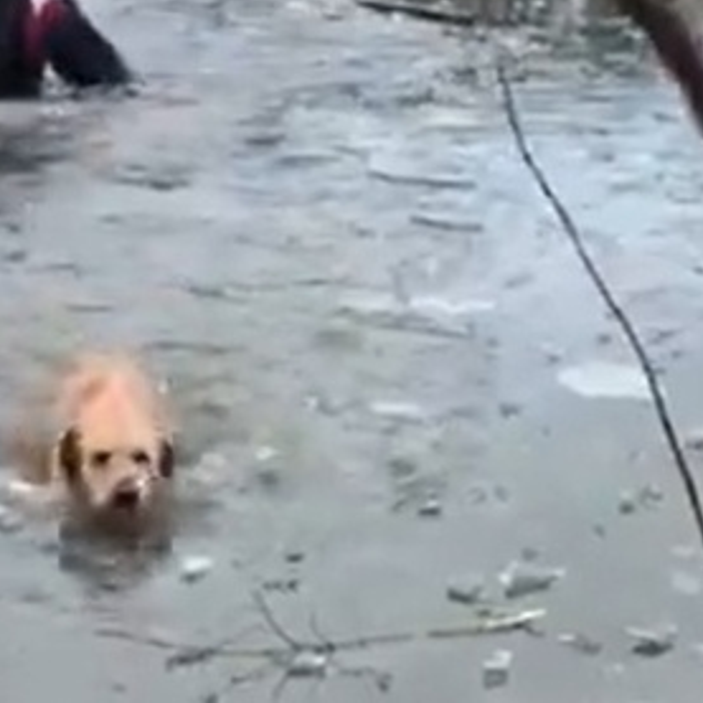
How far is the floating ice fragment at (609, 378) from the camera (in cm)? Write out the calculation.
Edges: (556, 378), (647, 382)
Physical size ~ 25.8 cm
Size in pixels = sqrt((647 - 556)**2 + (382 - 378)**2) = 91 px
Focal length ~ 3550 px
Depth = focal length * physical size / size in pixels = 3550 * 25.8 / 91 = 1006.5 cm
